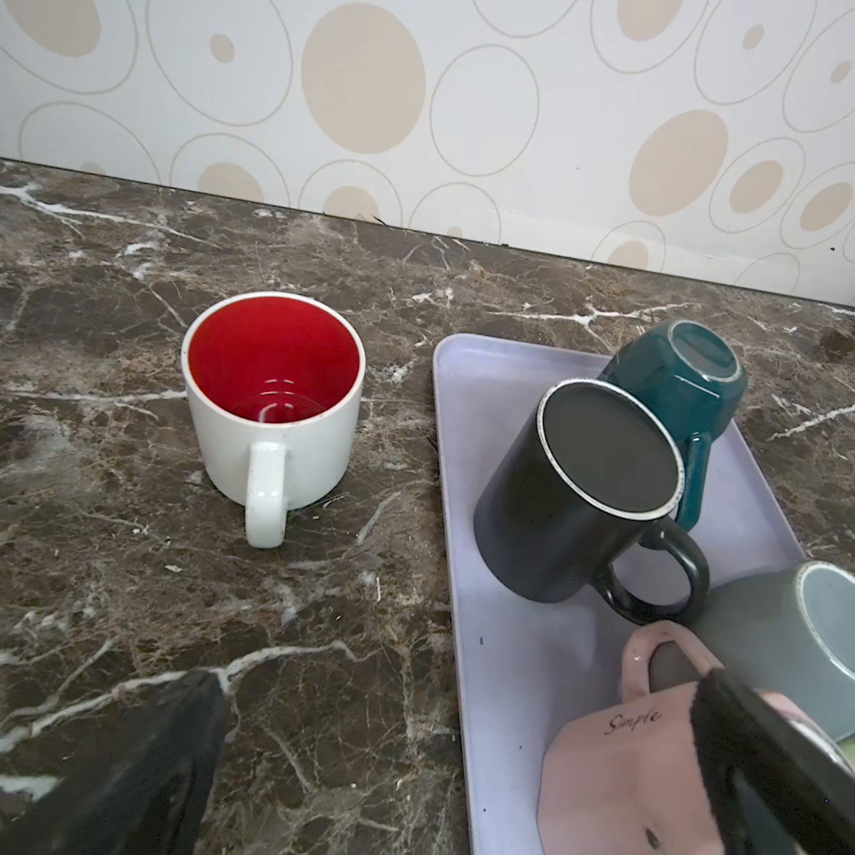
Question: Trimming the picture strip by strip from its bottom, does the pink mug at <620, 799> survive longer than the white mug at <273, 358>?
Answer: no

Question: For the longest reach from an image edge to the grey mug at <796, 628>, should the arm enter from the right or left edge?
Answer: left

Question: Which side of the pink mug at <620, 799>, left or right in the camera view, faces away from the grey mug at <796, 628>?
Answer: left

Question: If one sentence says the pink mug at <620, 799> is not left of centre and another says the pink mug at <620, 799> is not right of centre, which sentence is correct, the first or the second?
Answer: the first

